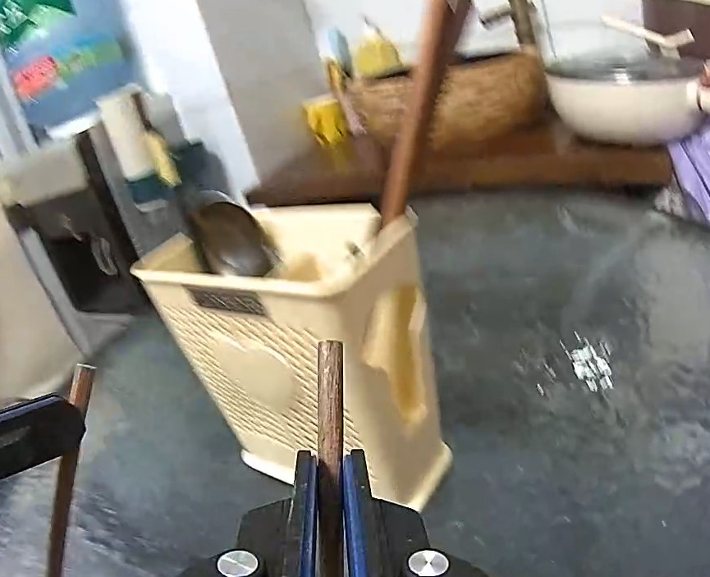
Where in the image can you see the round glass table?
(697,420)

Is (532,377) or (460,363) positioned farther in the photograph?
(460,363)

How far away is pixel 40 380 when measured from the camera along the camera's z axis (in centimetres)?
105.1

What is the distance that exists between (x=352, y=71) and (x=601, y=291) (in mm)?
996

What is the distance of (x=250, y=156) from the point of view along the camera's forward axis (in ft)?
3.377

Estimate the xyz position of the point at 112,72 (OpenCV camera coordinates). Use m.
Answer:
(-0.500, -0.469, 0.913)

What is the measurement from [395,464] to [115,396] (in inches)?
13.13

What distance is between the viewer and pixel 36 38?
30.36 inches

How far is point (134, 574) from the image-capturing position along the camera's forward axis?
259mm

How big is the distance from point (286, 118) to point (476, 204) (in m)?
0.654

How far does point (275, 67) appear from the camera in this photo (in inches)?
42.97

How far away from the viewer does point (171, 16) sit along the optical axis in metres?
0.899

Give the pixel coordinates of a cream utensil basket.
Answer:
[327,330]

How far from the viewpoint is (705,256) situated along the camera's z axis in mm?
400

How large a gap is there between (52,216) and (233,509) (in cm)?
93.5

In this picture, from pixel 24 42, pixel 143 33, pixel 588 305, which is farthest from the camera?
pixel 143 33

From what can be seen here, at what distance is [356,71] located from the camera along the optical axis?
3.834 ft

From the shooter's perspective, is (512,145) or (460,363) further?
(512,145)

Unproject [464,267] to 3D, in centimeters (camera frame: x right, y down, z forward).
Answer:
(10.9, -2.2, 49.6)
